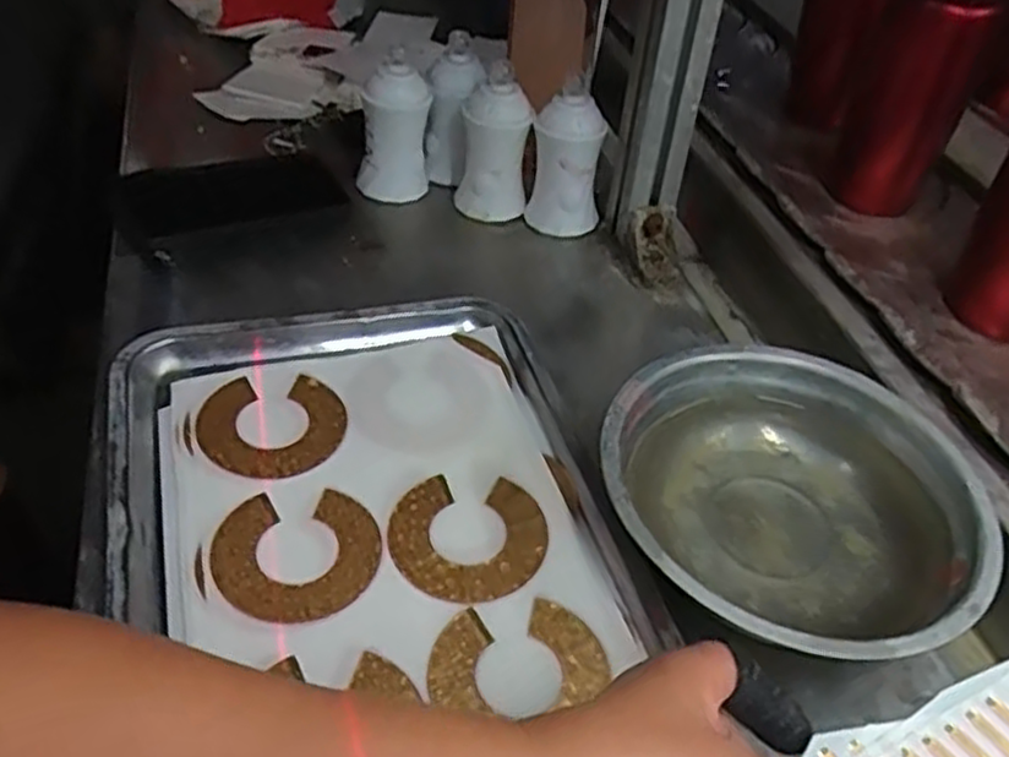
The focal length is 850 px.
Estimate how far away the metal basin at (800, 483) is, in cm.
46.1
